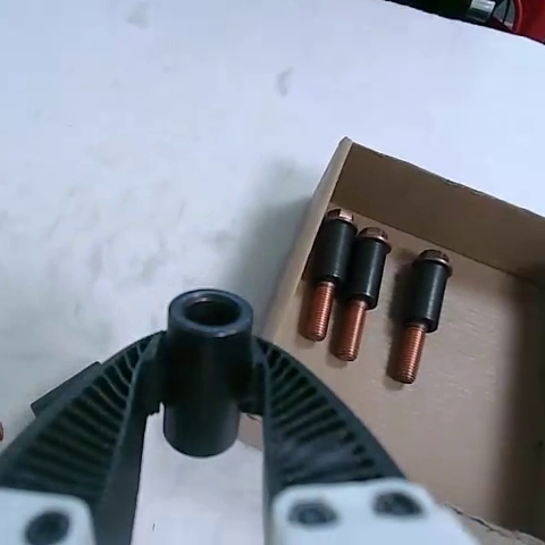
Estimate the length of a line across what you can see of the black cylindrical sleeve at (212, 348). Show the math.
True size ≈ 4.2 cm
Endpoints: (205, 456), (217, 290)
Size in pixels = √((217 − 205)² + (456 − 290)²) = 166 px
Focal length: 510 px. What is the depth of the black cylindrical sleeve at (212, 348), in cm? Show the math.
Depth = focal length × true size ÷ size in pixels = 510 × 4.2 ÷ 166 = 12.9 cm
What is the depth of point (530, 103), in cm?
37.2
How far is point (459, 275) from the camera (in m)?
0.29
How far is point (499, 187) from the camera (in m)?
0.33
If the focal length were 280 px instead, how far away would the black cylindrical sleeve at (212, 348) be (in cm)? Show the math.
Depth = focal length × true size ÷ size in pixels = 280 × 4.2 ÷ 166 = 7.1 cm
